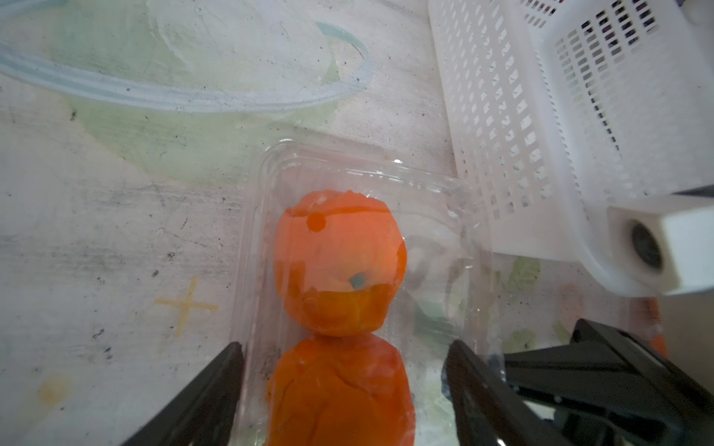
Which is the more faraway one, the spot at pixel [593, 309] or the spot at pixel [192, 400]? Return JSON.
=> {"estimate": "spot at pixel [593, 309]"}
How far back from the lens is the spot at pixel [349, 107]? I need it in centimeters. Round it. Return JSON.
=> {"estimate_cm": 22}
what depth is the spot at pixel [326, 133] at
I need it in centimeters. Round it. Return JSON.
=> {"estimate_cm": 21}
50 cm — is the spot at pixel [341, 103] closer than that to the camera? Return JSON.
=> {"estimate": true}
What's farther from the viewpoint: the spot at pixel [431, 222] or the spot at pixel [392, 257]? Return JSON.
=> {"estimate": "spot at pixel [431, 222]"}
How far from the spot at pixel [392, 257] is the spot at pixel [326, 133]? I need it in centimeters. Round it. Return JSON.
=> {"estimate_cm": 12}
